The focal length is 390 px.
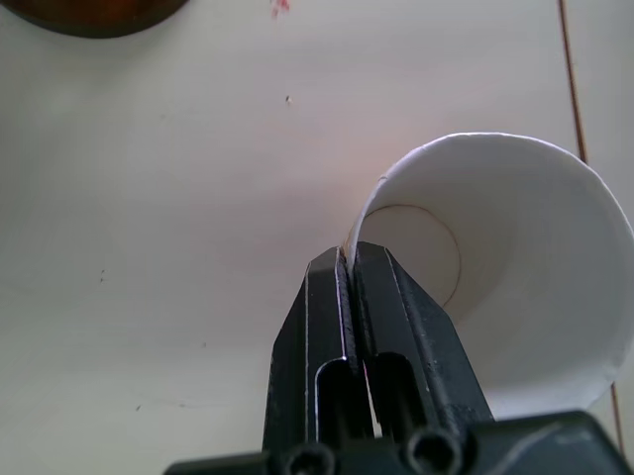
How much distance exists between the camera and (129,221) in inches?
5.68

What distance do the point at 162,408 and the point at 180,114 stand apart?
110 millimetres

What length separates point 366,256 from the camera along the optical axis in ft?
0.27

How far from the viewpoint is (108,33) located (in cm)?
14.1

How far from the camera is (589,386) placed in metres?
0.09

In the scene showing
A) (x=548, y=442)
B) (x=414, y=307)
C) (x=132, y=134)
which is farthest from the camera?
(x=132, y=134)

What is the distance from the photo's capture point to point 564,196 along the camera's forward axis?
9.6 cm

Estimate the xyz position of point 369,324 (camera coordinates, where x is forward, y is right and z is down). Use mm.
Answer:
(66, 10, 15)

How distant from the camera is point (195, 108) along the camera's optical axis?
0.482ft

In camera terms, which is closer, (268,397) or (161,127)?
(268,397)

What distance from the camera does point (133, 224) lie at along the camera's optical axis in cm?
14.4

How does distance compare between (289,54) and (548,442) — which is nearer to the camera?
(548,442)

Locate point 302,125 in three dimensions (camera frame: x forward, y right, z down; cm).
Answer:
(15.4, -0.4, -4.4)

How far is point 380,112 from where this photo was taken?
0.16 metres

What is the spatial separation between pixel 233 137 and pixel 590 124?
6.23 inches

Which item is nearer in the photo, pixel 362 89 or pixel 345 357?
pixel 345 357

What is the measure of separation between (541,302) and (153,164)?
0.14m

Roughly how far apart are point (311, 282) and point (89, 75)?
121 millimetres

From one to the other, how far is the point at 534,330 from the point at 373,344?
0.07 metres

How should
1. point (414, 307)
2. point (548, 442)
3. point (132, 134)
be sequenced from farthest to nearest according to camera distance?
1. point (132, 134)
2. point (414, 307)
3. point (548, 442)

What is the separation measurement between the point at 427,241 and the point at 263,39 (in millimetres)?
101

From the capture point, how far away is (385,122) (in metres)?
0.16

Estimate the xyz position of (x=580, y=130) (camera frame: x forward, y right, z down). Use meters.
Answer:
(0.174, 0.120, -0.048)
